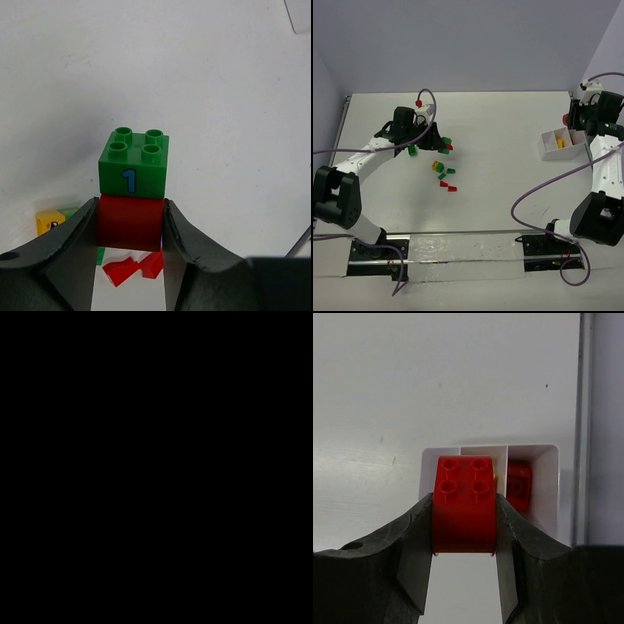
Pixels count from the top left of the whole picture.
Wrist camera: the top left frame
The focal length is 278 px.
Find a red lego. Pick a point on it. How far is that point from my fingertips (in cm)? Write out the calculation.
Where the fingertips would meet: pixel (130, 204), depth ≈ 14.9 cm
Red lego: pixel (130, 223), depth ≈ 12.9 cm
Forward = object depth - fingertip depth = 12.9 - 14.9 = -2.0 cm
Right of the fingertips ≈ 0.1 cm
Down from the fingertips ≈ 0.7 cm
Straight-line distance = sqrt(forward^2 + right^2 + down^2) = sqrt((-2.0)^2 + 0.1^2 + 0.7^2) = 2.1 cm
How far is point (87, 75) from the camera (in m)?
0.264
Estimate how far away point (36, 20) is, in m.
0.240
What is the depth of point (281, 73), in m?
0.409
